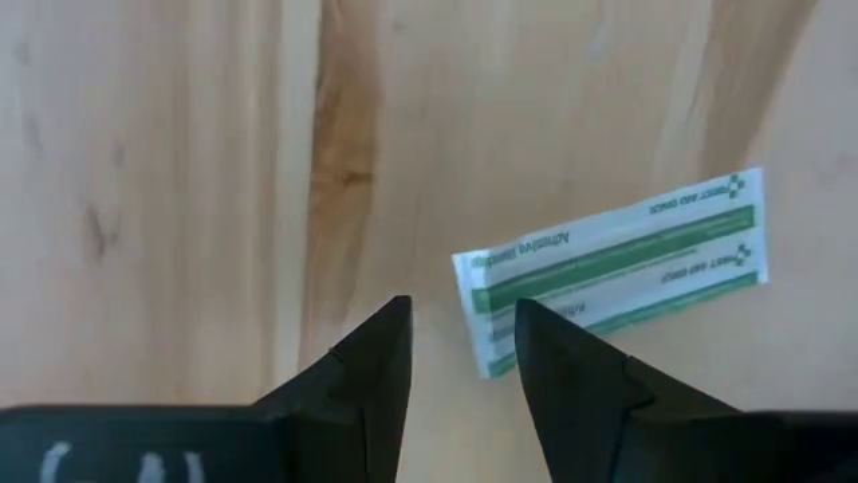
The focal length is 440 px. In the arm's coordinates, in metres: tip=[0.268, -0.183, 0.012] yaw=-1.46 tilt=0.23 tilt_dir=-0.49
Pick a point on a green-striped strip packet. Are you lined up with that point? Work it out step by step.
Green-striped strip packet: pixel (630, 262)
Spot straight below the gripper: (467, 315)
Error right in the image ~ 0.044 m
Error up in the image ~ 0.013 m
Image right, in the arm's axes = (cos(yaw), sin(yaw)) = (cos(-1.46), sin(-1.46)) = (0.111, -0.994)
Image up, in the arm's axes = (-sin(yaw), cos(yaw)) = (0.994, 0.111)
Move = error right * image right + error up * image up = 0.044 * (0.111, -0.994) + 0.013 * (0.994, 0.111) = (0.018, -0.042) m
Target = tip + move = (0.268, -0.183) + (0.018, -0.042) = (0.286, -0.225) m
Length of the move = sqrt(0.018**2 + (-0.042)**2) = 0.046 m
Lined up (within 0.02 m)? 0.046 >= 0.02, so no
